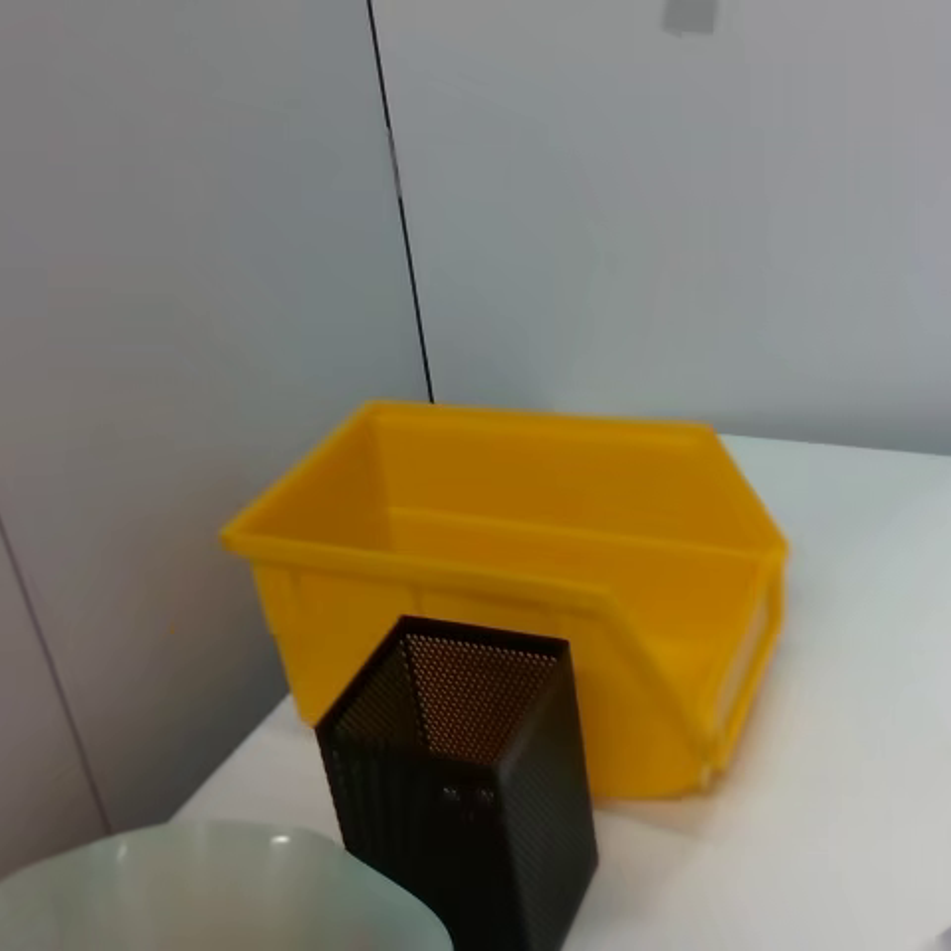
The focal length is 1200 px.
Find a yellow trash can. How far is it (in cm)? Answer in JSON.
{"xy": [531, 581], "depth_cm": 45.8}
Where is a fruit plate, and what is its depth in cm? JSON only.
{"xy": [193, 890], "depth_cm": 45.6}
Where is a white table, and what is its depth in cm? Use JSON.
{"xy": [902, 593], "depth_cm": 61.6}
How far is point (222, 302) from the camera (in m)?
0.644
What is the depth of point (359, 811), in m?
0.427
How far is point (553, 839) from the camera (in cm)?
43.7
